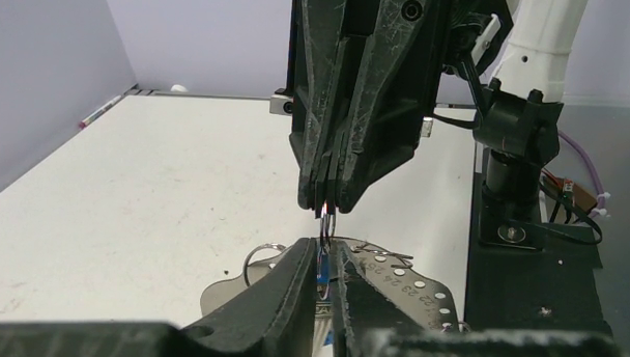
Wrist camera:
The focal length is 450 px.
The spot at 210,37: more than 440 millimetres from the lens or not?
yes

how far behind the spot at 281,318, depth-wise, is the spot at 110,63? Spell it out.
eight hundred eighty-one millimetres

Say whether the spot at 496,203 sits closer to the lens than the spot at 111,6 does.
yes

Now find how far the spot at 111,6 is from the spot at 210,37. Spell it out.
two hundred twenty-two millimetres

